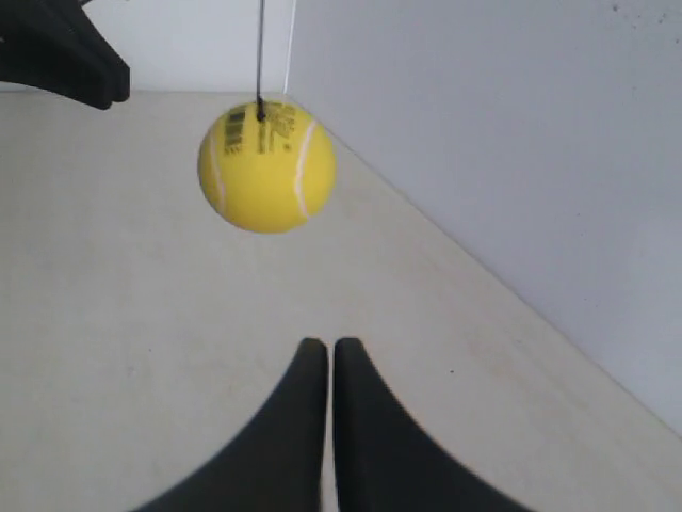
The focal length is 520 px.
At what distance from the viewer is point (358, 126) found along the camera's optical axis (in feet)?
2.597

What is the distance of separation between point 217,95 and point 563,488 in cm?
79.9

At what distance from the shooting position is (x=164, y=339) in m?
0.420

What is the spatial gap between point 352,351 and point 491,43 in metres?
0.516

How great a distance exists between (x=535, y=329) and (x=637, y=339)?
90mm

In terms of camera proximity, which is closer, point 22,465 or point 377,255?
point 22,465

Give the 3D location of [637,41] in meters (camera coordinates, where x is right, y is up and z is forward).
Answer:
(0.232, 0.150, 0.413)

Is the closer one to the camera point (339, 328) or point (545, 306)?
point (339, 328)

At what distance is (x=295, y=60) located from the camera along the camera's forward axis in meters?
0.947

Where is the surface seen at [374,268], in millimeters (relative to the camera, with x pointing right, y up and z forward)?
(37, -37, 555)

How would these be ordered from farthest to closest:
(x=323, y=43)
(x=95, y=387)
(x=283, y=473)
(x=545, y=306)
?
(x=323, y=43)
(x=545, y=306)
(x=95, y=387)
(x=283, y=473)

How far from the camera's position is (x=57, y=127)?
71.9cm

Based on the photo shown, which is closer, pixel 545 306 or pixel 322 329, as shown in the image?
pixel 322 329

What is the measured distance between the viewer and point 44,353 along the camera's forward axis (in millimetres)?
390

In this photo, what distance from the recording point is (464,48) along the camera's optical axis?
1.914ft

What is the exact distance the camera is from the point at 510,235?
1.827 feet

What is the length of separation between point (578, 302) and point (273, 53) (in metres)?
0.693

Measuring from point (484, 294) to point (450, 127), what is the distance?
20.2cm

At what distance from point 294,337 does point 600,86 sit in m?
0.334

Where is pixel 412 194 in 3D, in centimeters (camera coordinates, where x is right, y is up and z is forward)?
(9.7, 5.2, 69.6)

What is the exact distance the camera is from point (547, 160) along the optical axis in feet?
1.657

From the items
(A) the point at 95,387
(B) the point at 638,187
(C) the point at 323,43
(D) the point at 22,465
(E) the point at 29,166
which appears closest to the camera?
(D) the point at 22,465

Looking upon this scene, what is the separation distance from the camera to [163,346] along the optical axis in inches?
16.32
